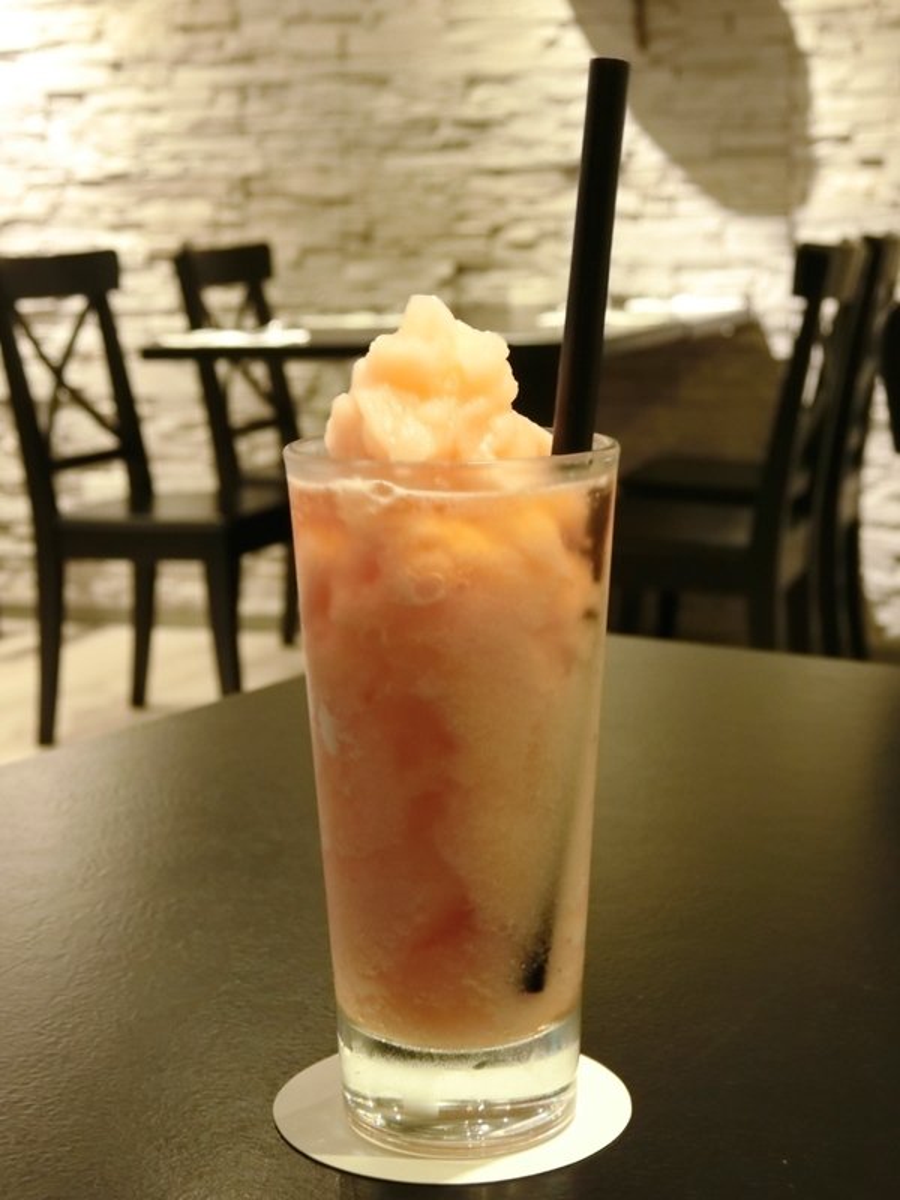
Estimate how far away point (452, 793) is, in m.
0.481
